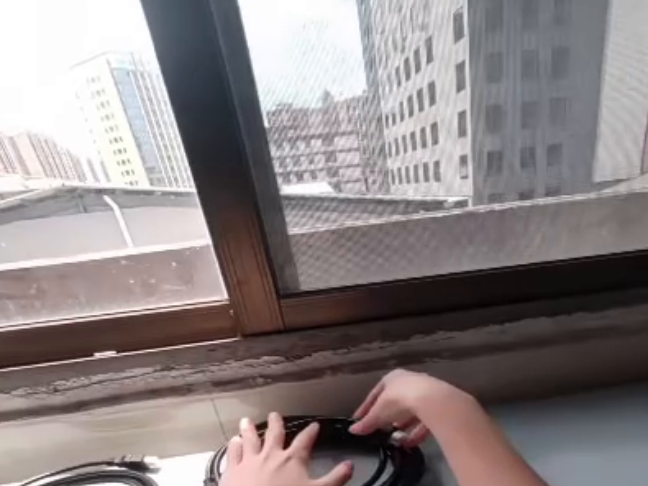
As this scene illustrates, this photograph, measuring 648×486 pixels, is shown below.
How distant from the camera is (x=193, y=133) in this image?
476 millimetres

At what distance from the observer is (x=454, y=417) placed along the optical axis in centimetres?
28.6

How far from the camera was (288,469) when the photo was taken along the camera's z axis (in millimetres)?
313

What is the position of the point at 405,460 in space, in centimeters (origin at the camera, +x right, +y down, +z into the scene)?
(6.2, 21.5, 34.8)

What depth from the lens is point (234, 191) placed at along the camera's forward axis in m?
0.486

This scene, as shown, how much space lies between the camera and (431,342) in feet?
1.684

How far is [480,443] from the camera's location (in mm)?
261

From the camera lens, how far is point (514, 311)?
0.532 metres

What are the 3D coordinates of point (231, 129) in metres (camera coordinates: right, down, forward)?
(-0.075, -0.114, 0.483)

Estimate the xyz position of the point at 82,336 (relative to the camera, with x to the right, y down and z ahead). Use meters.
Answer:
(-0.285, 0.145, 0.599)

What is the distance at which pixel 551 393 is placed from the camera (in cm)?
51.4

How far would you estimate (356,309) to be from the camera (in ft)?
1.763
